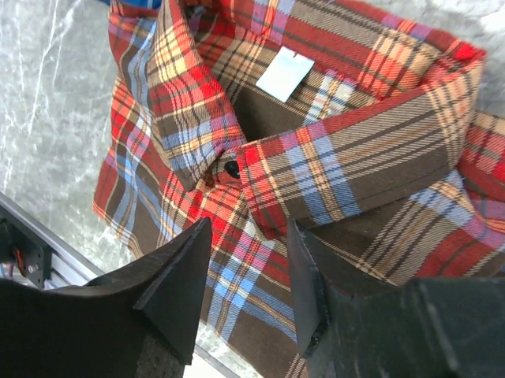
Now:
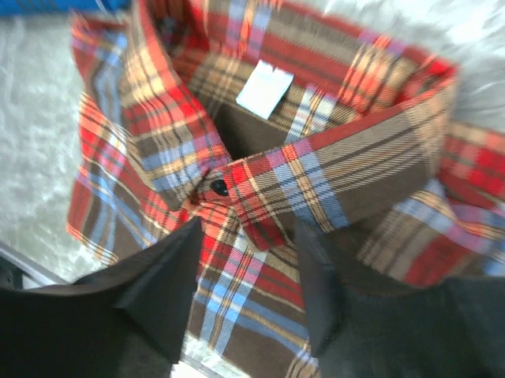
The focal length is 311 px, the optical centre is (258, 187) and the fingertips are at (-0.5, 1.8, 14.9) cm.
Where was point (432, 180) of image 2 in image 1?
[453, 171]
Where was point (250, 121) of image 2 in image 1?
[269, 105]
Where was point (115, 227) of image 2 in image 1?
[136, 207]
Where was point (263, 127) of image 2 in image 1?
[281, 111]
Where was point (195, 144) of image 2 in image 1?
[212, 124]
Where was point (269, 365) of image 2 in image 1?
[273, 356]
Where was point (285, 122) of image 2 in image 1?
[303, 107]
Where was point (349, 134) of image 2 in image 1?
[366, 117]
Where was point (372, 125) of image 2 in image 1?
[390, 108]
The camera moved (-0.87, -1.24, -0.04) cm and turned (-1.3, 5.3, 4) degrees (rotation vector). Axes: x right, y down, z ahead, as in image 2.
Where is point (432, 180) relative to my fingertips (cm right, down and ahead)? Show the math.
Same point in image 1: (453, 171)
Lens distortion: small
Corrected for the turn = (453, 171) rotated by (1.3, -5.3, -4) degrees = (414, 153)
Parallax in y = 153 - 180 = -27 px
Pixels from centre = 153 - 187 = -34 px
Depth = (focal length × move down - pixels from centre × move ahead) / parallax = (311 × (-1.24) - (-34) × (-0.04)) / (-27) = (-385.64 - 1.36) / (-27) = -387 / (-27) = 14.3 cm
Right of the camera = (x - centre x) × depth / focal length = (432 - 258) × 14.3 / 311 = 8.0 cm
Down from the camera = (y - centre y) × depth / focal length = (180 - 187) × 14.3 / 311 = -0.3 cm
Offset = (right, down, depth) - fingertips = (8.0, -0.3, 14.3) - (-0.5, 1.8, 14.9) = (8.5, -2.1, -0.6) cm
Between the fingers? no
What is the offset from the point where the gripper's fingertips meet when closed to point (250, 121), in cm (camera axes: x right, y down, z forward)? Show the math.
Same point in image 1: (269, 105)
Lens distortion: small
Corrected for the turn = (269, 105) rotated by (1.3, -5.3, -4) degrees = (234, 98)
Parallax in y = 98 - 121 = -23 px
Pixels from centre = 98 - 187 = -89 px
Depth = (focal length × move down - pixels from centre × move ahead) / parallax = (311 × (-1.24) - (-89) × (-0.04)) / (-23) = (-385.64 - 3.56) / (-23) = -389.2 / (-23) = 16.9 cm
Right of the camera = (x - centre x) × depth / focal length = (250 - 258) × 16.9 / 311 = -0.4 cm
Down from the camera = (y - centre y) × depth / focal length = (121 - 187) × 16.9 / 311 = -3.6 cm
Offset = (right, down, depth) - fingertips = (-0.4, -3.6, 16.9) - (-0.5, 1.8, 14.9) = (0.1, -5.4, 2.0) cm
Between the fingers? no
